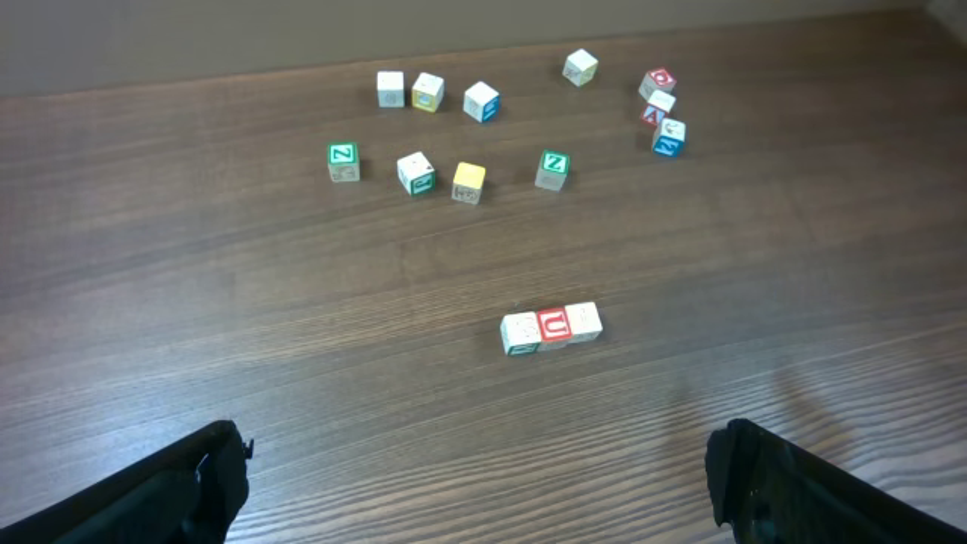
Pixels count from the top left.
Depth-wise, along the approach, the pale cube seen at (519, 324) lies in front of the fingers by 12.5in.
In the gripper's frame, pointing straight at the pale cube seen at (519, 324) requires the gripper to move down.
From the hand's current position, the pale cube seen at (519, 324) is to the right.
